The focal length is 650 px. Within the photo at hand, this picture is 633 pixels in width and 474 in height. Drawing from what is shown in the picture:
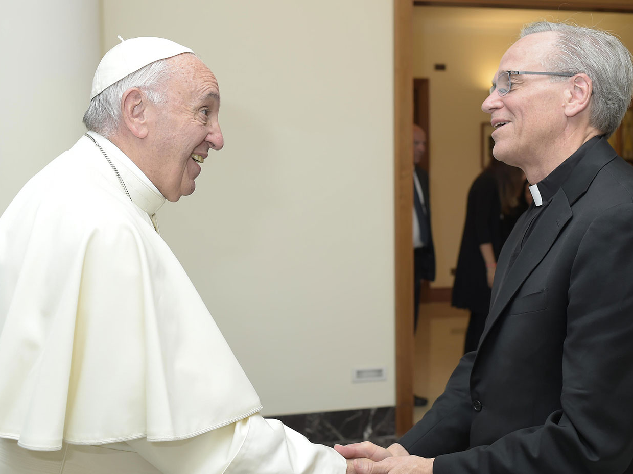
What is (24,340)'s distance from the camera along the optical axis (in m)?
1.33

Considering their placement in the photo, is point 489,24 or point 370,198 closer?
point 370,198

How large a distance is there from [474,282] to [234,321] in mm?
1764

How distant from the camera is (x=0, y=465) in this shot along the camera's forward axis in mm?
1446

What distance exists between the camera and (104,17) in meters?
3.79

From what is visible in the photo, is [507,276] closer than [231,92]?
Yes

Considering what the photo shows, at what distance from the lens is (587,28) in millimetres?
1584

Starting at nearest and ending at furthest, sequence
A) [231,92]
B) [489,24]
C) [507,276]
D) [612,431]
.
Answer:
1. [612,431]
2. [507,276]
3. [231,92]
4. [489,24]

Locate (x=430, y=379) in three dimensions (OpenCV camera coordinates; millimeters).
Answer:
(960, 1201, 5416)

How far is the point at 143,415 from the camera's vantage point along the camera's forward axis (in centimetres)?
132

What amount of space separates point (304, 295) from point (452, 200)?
5340 millimetres

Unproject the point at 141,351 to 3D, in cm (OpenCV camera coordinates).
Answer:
(-35, 23, 133)

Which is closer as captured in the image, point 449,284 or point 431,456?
point 431,456

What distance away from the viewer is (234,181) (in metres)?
3.96

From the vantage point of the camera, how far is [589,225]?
4.40ft

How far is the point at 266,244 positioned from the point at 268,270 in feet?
0.53

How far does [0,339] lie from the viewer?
1.34m

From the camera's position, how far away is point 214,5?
152 inches

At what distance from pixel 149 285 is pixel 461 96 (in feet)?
26.6

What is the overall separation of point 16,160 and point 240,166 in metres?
1.56

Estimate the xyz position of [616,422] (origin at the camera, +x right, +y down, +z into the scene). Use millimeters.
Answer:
(604, 374, 1274)

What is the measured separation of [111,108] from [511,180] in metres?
3.57

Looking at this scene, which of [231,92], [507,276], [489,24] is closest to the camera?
[507,276]
